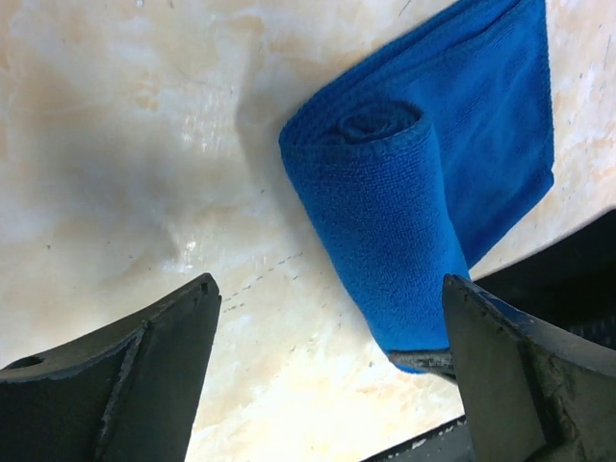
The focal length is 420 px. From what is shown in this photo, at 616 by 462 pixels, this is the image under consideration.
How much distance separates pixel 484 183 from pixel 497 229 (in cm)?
4.3

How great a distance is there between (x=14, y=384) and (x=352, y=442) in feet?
0.88

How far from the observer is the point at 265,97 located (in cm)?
16.2

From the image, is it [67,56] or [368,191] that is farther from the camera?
[368,191]

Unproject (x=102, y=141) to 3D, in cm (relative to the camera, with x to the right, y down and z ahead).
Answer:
(-6.5, -2.9, 13.5)

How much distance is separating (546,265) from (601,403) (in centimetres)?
14.5

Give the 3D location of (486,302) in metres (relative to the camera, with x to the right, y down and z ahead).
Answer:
(0.049, 0.020, 0.111)

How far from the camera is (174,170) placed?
0.15 metres

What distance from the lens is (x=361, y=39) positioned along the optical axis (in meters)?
0.18

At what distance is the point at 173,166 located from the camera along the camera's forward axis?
0.15 m

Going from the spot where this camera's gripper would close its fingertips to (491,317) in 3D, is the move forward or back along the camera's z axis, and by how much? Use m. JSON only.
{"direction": "back", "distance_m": 0.046}

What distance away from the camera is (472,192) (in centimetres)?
25.9

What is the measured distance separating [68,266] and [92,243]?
1.0 cm

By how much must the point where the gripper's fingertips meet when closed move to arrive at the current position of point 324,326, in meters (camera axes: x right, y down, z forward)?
(0.002, 0.033, 0.077)

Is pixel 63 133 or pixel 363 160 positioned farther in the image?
pixel 363 160

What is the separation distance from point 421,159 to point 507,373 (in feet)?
0.29

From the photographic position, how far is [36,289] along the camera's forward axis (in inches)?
5.45

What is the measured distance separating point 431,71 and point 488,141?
7.4 centimetres

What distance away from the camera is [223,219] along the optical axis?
6.67 inches

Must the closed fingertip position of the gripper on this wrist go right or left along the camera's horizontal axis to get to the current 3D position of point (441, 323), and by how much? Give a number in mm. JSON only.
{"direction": "right", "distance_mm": 55}

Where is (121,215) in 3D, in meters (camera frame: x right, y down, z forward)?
(-0.064, -0.005, 0.146)

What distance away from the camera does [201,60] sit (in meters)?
0.14

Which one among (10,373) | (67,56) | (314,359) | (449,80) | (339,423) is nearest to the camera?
(10,373)

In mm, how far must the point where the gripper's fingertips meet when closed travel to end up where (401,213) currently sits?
42

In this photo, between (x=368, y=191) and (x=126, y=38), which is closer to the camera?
(x=126, y=38)

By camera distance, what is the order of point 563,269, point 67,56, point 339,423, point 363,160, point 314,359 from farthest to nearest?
point 339,423 > point 314,359 > point 563,269 > point 363,160 > point 67,56

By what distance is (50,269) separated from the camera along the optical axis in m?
0.14
